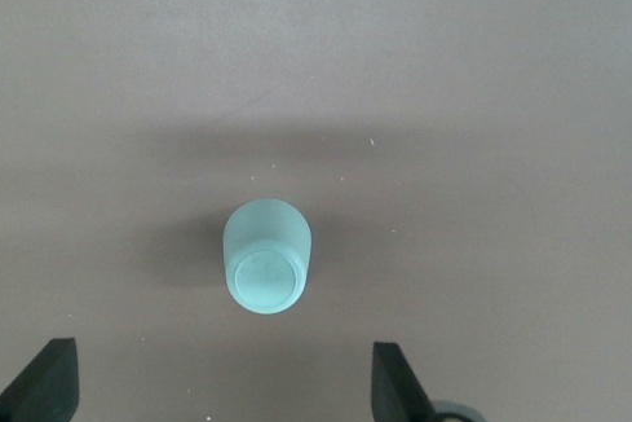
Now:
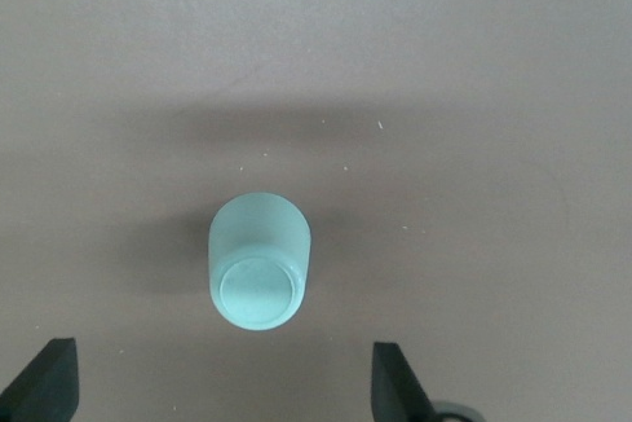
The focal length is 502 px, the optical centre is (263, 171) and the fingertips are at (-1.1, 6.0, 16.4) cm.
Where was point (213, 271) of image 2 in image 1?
[229, 262]
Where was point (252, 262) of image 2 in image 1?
[262, 254]
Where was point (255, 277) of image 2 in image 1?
[265, 268]
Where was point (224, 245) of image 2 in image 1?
[237, 240]
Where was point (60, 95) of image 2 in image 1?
[97, 113]
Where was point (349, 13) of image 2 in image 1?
[346, 47]
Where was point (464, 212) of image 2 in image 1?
[447, 220]
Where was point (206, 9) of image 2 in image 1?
[224, 42]
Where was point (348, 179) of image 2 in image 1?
[344, 188]
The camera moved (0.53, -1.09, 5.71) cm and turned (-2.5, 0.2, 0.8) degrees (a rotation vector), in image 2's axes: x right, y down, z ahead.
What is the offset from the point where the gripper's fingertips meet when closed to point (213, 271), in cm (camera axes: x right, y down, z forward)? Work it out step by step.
Same point in image 1: (229, 262)
Lens distortion: small
With the camera's turn undone = (229, 262) rotated by (2.5, -0.2, -0.8) degrees = (229, 240)
Parallax in y = 240 - 271 = -31 px
Pixels from centre = 240 - 171 = 69 px
Depth = (focal length · move down - pixels from centre · move ahead) / parallax = (502 · (-1.09) - 69 · 5.71) / (-31) = (-547.18 - 393.99) / (-31) = -941.17 / (-31) = 30.4 cm
Right of the camera = (x - centre x) · depth / focal length = (213 - 263) · 30.4 / 502 = -3.0 cm
Down from the camera = (y - centre y) · depth / focal length = (271 - 171) · 30.4 / 502 = 6.1 cm
Offset = (right, down, depth) - fingertips = (-3.0, 6.1, 30.4) - (-1.1, 6.0, 16.4) = (-1.9, 0.1, 14.0) cm
Between the fingers? no
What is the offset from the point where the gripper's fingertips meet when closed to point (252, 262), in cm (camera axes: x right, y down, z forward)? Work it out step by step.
Same point in image 1: (262, 254)
Lens distortion: small
With the camera's turn undone = (262, 254) rotated by (2.5, -0.2, -0.8) degrees = (261, 232)
Parallax in y = 232 - 262 = -30 px
Pixels from centre = 232 - 171 = 61 px
Depth = (focal length · move down - pixels from centre · move ahead) / parallax = (502 · (-1.09) - 61 · 5.71) / (-30) = (-547.18 - 348.31) / (-30) = -895.49 / (-30) = 29.8 cm
Right of the camera = (x - centre x) · depth / focal length = (252 - 263) · 29.8 / 502 = -0.7 cm
Down from the camera = (y - centre y) · depth / focal length = (262 - 171) · 29.8 / 502 = 5.4 cm
Offset = (right, down, depth) - fingertips = (-0.7, 5.4, 29.8) - (-1.1, 6.0, 16.4) = (0.4, -0.6, 13.4) cm
Between the fingers? no
